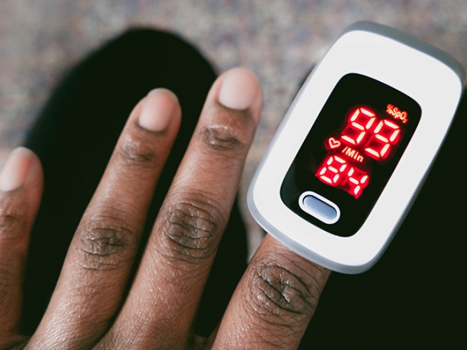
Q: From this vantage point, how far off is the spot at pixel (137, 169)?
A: Roughly 170 millimetres
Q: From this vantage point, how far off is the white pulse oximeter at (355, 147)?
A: Roughly 145 millimetres
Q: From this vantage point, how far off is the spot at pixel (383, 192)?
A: Roughly 143 millimetres
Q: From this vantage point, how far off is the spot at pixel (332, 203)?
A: Roughly 146 millimetres
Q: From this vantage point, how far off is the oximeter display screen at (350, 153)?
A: Roughly 145 millimetres
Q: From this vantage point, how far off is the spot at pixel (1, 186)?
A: Roughly 172 millimetres
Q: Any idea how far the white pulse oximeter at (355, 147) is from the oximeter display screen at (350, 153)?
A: Roughly 2 millimetres
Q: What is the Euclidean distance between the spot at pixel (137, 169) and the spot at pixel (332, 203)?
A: Roughly 57 millimetres
